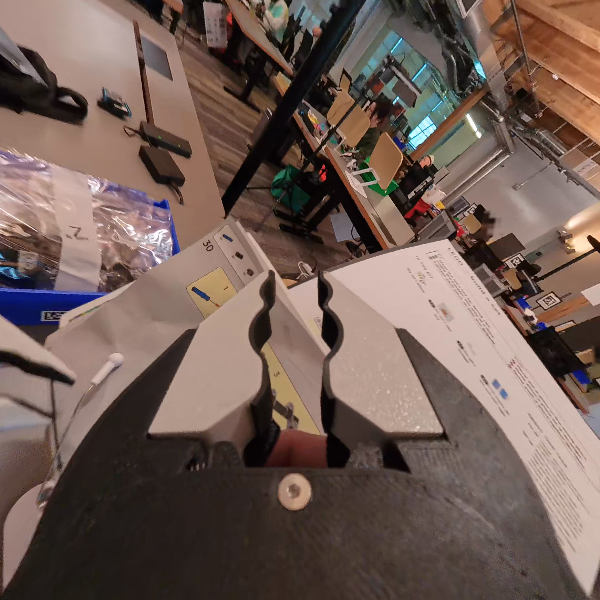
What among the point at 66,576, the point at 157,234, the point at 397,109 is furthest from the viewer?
the point at 397,109

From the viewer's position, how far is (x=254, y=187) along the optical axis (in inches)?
100.29

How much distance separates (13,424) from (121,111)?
82.4 cm

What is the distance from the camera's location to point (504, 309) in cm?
314.6

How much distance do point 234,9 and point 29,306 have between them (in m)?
4.655

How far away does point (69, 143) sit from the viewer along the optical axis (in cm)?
56.0

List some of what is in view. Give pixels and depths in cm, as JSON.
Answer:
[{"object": "blue bin", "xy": [10, 302], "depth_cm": 30.0}, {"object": "printed white sheet", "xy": [468, 345], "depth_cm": 26.1}]

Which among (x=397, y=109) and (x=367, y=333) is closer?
(x=367, y=333)

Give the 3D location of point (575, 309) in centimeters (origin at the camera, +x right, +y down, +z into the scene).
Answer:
(465.3, 14.5, 476.0)

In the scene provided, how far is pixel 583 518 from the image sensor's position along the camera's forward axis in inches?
8.45

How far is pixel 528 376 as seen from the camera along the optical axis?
0.906 ft

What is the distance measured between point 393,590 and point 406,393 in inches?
1.57

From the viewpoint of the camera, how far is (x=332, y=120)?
7.107 feet

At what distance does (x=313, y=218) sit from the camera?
2557mm

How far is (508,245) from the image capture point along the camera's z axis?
378.3cm

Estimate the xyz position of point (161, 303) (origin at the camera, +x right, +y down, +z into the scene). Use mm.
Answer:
(-113, 2, 224)

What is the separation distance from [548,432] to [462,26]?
664.9cm

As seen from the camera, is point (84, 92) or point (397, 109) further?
point (397, 109)
